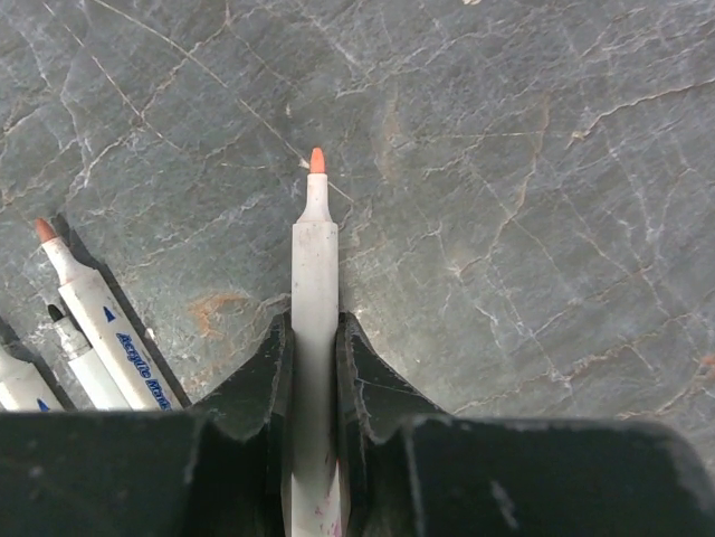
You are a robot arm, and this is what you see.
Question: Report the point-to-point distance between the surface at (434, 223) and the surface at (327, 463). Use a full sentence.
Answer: The segment joining the surface at (434, 223) and the surface at (327, 463) has a length of 3.2 in.

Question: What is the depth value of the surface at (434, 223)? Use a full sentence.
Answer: The camera is separated from the surface at (434, 223) by 6.2 in.

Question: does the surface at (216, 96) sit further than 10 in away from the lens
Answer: no

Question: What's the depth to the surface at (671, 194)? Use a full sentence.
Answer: The camera sees the surface at (671, 194) at a depth of 6.7 in.

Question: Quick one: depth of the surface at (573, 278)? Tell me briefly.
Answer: The depth of the surface at (573, 278) is 6.6 in.

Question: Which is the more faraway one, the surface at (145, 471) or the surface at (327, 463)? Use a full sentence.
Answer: Of the two, the surface at (145, 471) and the surface at (327, 463), the farther is the surface at (327, 463).

